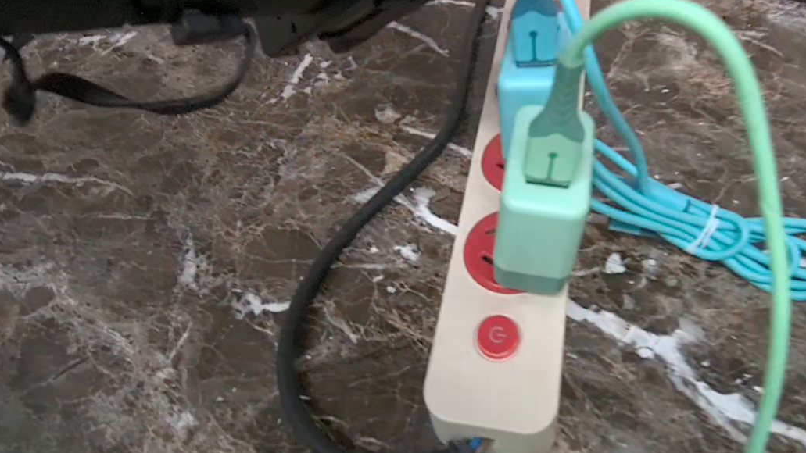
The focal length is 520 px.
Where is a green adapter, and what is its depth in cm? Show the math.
Location: (549, 163)
Endpoints: (505, 172), (591, 183)
Size in pixels = sqrt((591 - 505)^2 + (183 - 172)^2) = 87 px
True size: about 2.5 cm
Distance from the camera = focal length * true size / size in pixels = 520 * 2.5 / 87 = 14.9 cm
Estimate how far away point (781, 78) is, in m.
0.27
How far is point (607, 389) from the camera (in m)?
0.20
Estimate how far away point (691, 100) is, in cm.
27.2
